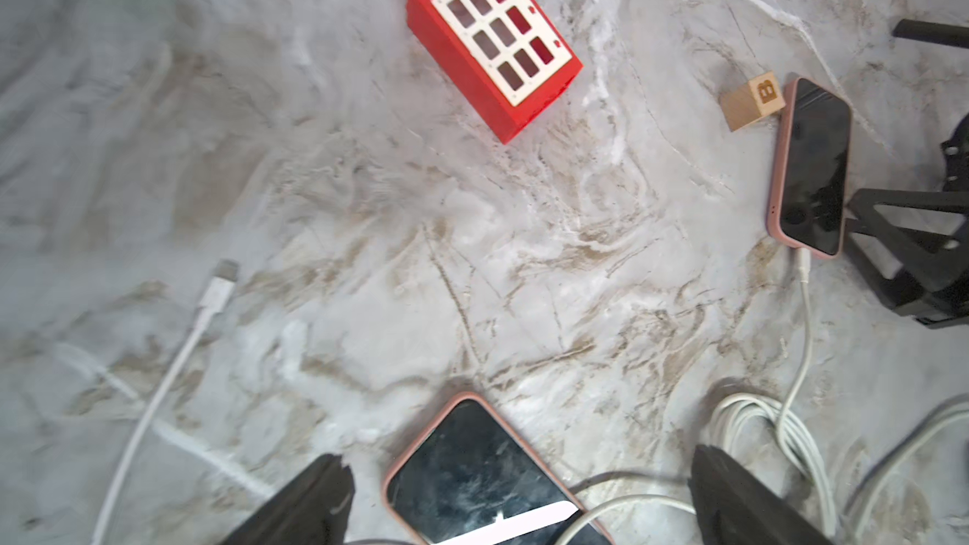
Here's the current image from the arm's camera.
Right or left: which way to slide the gripper toward the pink-cased phone at (463, 396)?
left
Right or left: which way to slide the gripper toward the red block at (478, 21)?
left
Right or left: which way to slide the gripper toward the wooden cube at (752, 101)?
right
How far is the red block at (478, 21) beyond where the jaws currently end, along the gripper axis (cm)? Leave out the unit.
19.3
